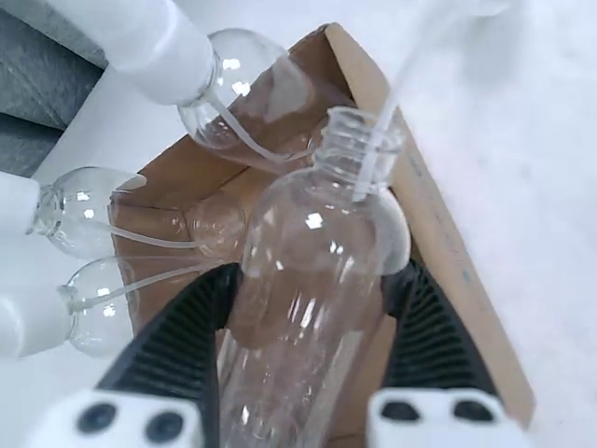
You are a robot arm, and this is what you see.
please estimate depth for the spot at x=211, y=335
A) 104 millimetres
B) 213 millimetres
A
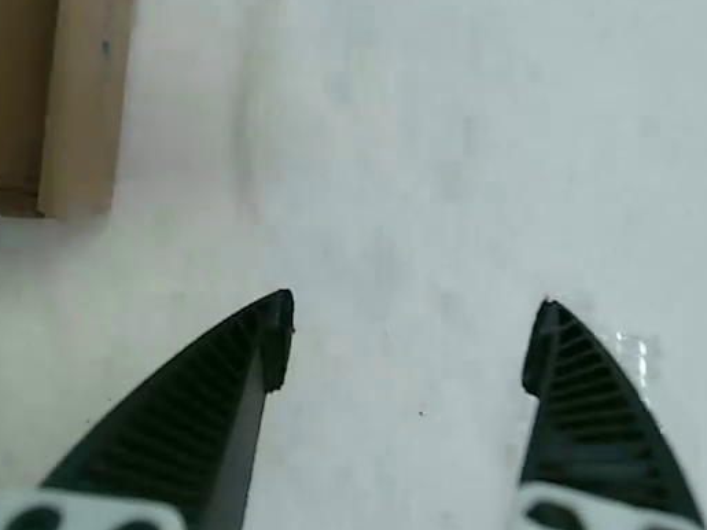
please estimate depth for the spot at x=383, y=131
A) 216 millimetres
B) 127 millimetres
A
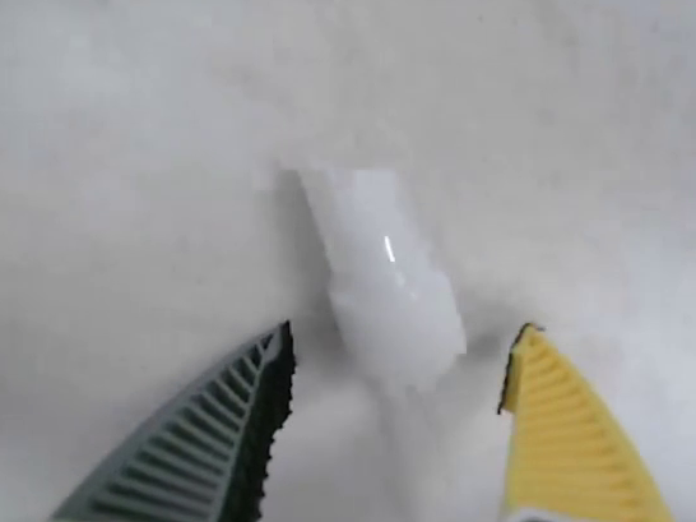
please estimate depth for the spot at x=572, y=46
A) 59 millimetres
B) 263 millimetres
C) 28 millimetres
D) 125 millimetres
D
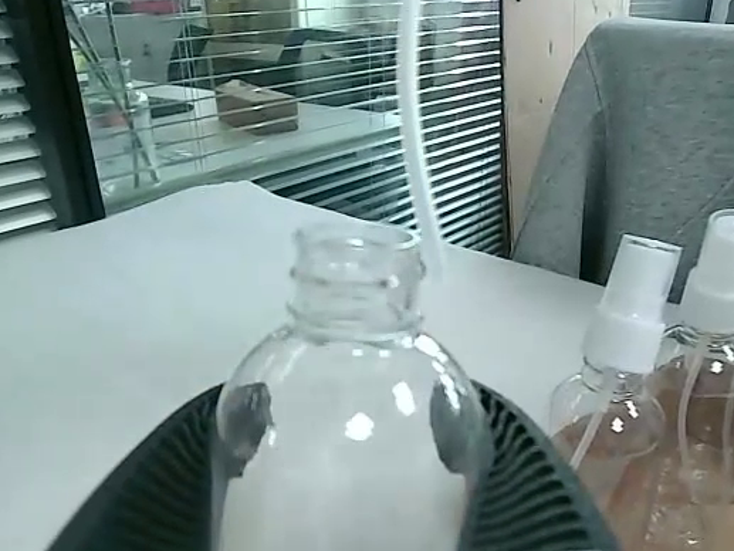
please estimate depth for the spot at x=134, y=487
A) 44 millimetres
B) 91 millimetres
B
